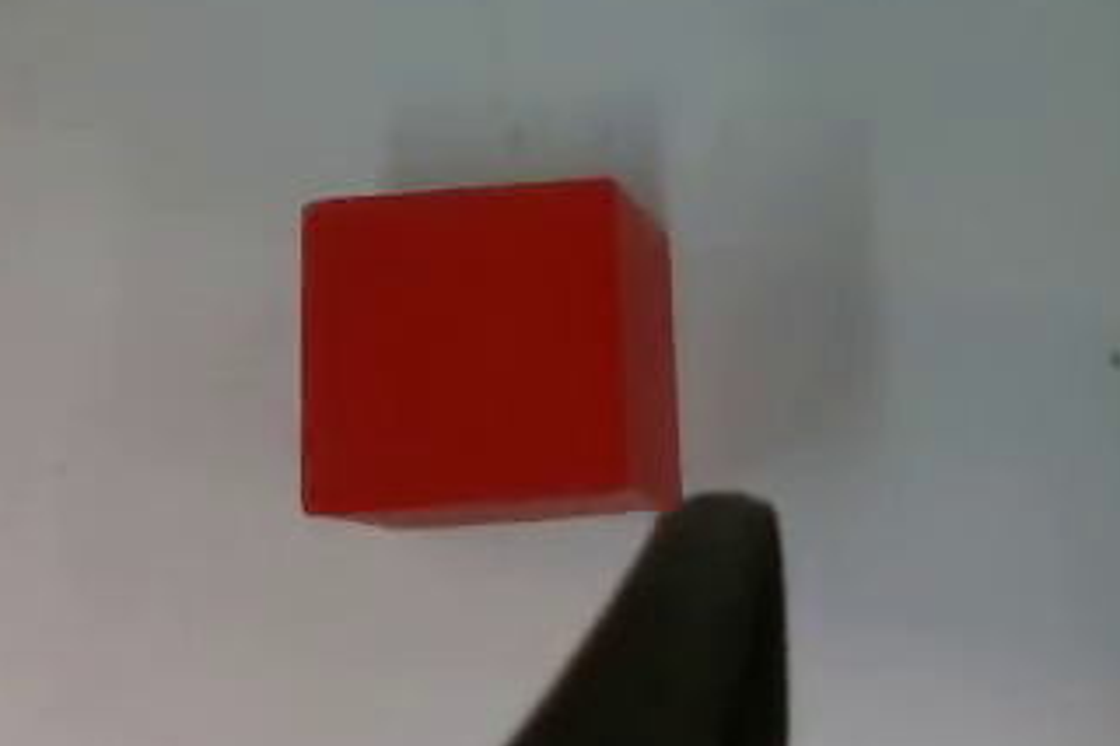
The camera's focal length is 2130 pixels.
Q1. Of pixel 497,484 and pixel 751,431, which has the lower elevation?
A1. pixel 751,431

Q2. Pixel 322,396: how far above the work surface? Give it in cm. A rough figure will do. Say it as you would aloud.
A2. five centimetres

